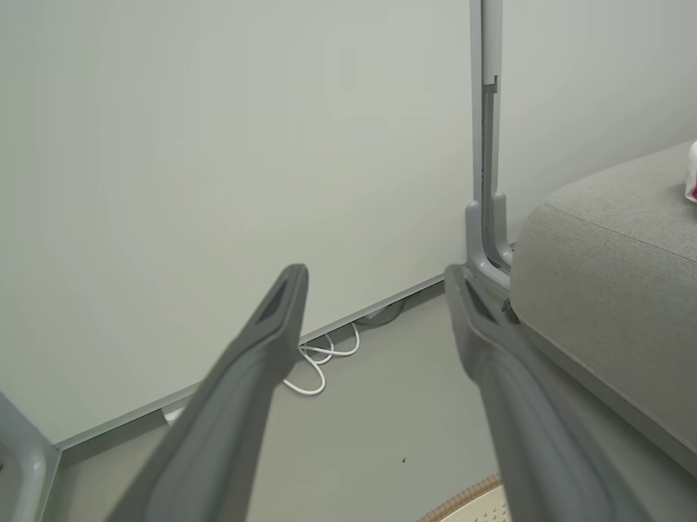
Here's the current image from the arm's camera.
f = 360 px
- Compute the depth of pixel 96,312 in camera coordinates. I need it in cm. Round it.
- Somewhere near 61 centimeters.
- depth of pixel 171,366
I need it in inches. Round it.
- Somewhere near 27 inches.
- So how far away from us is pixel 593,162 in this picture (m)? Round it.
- It's 0.90 meters away.
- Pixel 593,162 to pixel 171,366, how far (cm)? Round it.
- Estimated: 113 centimeters.
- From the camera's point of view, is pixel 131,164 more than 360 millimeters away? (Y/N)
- Y
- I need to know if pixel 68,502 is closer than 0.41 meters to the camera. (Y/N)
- N
